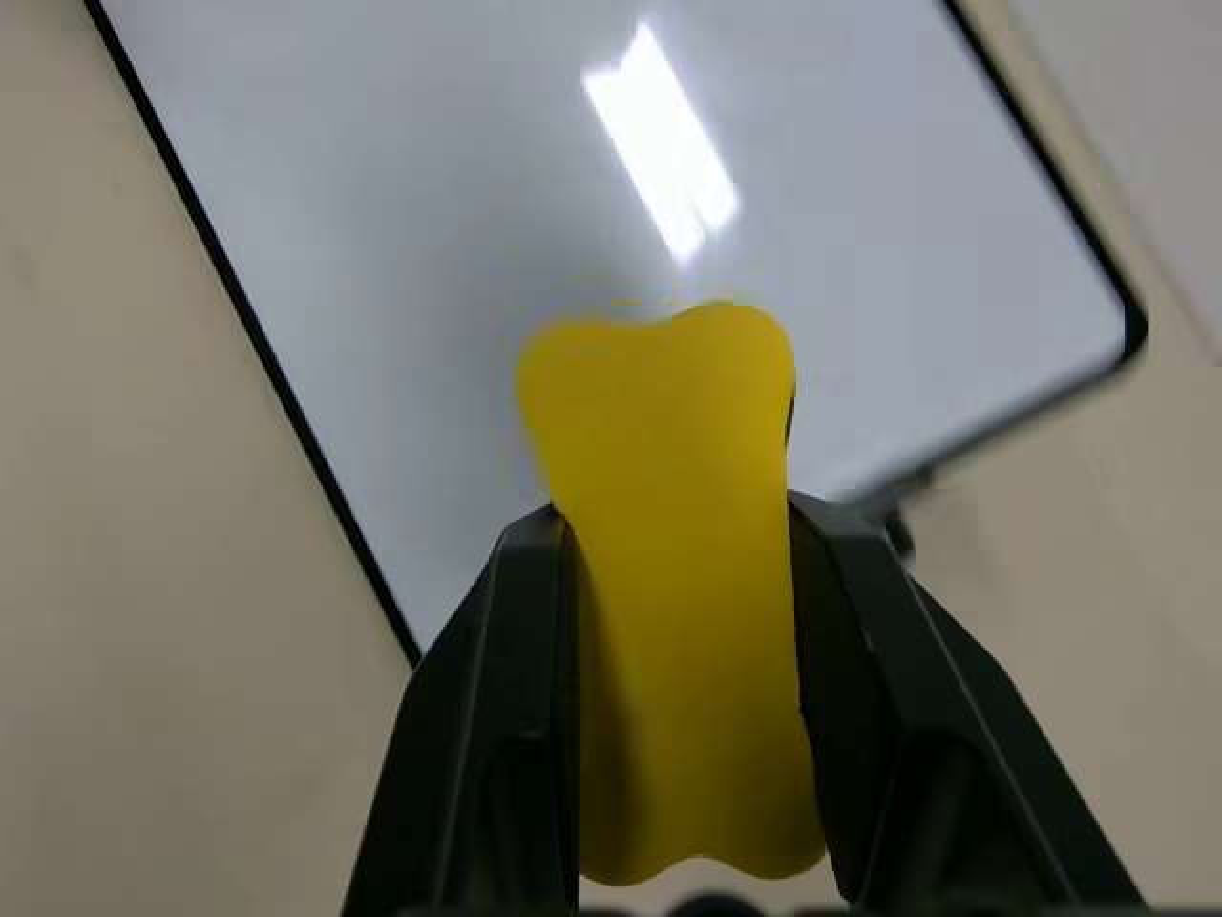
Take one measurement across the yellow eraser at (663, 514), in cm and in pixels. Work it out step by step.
Actual size ≈ 6.0 cm
Edge pixels: (652, 322), (685, 858)
Size in the image = √((685 − 652)² + (858 − 322)²) = 537 px
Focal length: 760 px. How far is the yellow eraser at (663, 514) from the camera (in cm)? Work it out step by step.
Distance = focal length × actual size / size in the image = 760 × 6.0 / 537 = 8.5 cm
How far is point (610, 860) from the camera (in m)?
0.081
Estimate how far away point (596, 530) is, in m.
0.086
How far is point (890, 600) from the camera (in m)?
0.070
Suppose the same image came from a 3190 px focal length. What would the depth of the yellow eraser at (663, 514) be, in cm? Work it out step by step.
Distance = focal length × actual size / size in the image = 3190 × 6.0 / 537 = 35.6 cm
